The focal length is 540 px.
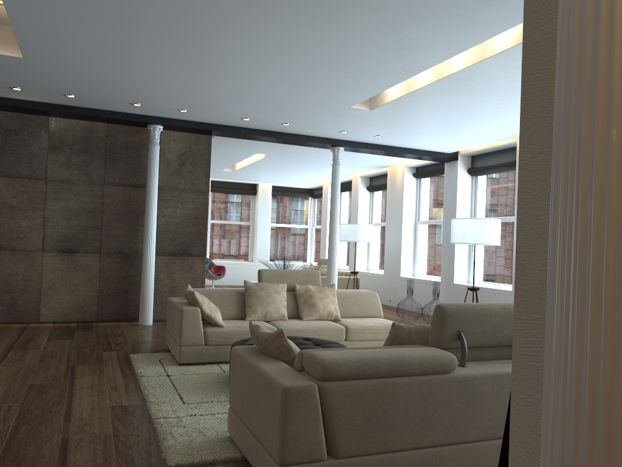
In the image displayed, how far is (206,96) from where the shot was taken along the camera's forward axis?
6.55 metres

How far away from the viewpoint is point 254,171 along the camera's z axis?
13.1m

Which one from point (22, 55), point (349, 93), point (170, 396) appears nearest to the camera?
point (170, 396)

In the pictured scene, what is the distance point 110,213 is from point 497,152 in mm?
6342

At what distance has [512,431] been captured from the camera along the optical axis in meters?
1.47

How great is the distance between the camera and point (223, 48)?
4883 mm

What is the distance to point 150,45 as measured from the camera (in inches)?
193

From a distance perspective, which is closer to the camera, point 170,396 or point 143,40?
point 170,396

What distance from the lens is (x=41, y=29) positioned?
15.2ft

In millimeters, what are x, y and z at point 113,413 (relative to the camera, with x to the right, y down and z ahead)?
(-1398, 1273, 3820)

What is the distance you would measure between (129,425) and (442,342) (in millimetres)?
2118

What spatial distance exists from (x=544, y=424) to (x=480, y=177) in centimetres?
925

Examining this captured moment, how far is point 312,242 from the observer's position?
54.8 feet

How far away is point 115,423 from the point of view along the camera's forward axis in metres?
3.61

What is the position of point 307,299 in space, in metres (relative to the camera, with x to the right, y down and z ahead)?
(-0.04, 0.76, 6.25)

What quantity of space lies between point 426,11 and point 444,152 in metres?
5.86

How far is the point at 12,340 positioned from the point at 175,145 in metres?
3.53

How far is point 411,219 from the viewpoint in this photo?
1143cm

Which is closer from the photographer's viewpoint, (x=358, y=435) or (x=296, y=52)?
(x=358, y=435)

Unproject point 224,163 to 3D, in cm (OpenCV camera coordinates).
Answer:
(-193, -156, 1201)

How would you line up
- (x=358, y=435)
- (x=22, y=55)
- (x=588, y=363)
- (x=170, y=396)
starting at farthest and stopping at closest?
(x=22, y=55) > (x=170, y=396) > (x=358, y=435) > (x=588, y=363)

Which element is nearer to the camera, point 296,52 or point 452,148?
point 296,52

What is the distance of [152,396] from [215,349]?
3.98ft
